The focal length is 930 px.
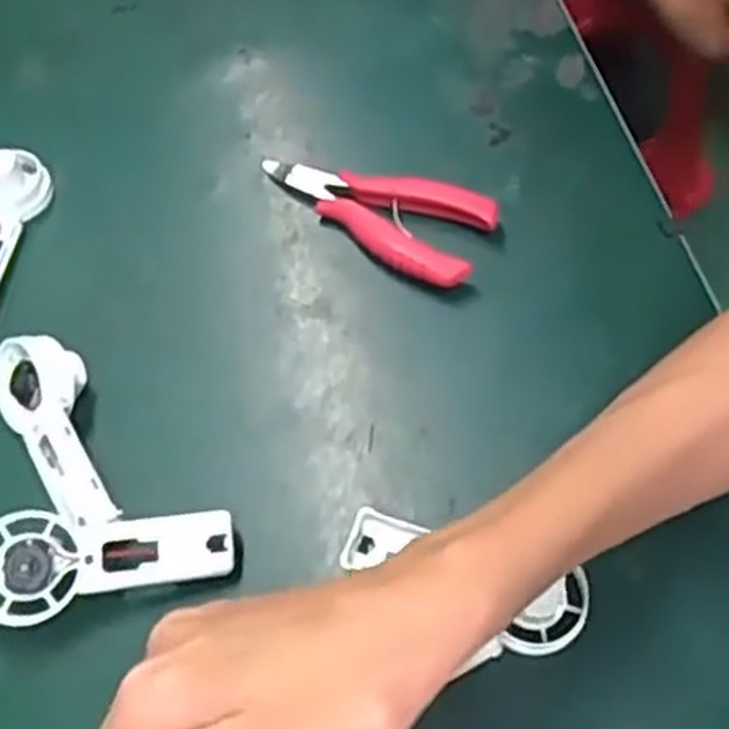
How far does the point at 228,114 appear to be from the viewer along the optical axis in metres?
0.51

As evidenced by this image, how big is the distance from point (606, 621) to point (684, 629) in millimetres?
29

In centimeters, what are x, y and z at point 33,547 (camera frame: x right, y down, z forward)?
(-12.3, 6.8, 37.9)

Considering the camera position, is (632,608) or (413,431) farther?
(413,431)

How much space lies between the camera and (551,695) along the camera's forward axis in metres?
0.35

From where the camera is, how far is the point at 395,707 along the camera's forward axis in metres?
0.26

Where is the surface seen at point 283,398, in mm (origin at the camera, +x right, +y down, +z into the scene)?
(-35, 14, 427)

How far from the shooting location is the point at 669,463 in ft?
1.02

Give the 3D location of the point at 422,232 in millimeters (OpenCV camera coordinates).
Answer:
(29, -65, 453)

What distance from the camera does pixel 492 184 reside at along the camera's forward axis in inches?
17.82

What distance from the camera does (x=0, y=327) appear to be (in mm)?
457

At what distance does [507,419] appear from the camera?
40.2 centimetres

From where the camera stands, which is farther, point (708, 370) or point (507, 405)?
point (507, 405)

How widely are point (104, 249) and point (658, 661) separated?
31.7cm

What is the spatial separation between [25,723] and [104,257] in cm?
20.8

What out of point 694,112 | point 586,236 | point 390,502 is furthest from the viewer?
point 694,112

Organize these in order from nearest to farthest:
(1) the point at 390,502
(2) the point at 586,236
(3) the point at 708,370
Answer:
(3) the point at 708,370
(1) the point at 390,502
(2) the point at 586,236

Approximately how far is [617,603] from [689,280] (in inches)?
6.14

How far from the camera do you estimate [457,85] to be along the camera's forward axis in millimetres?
493

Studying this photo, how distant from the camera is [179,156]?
1.637 feet

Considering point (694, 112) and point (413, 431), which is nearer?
point (413, 431)

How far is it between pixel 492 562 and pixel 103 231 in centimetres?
29.1

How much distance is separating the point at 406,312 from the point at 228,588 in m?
0.14
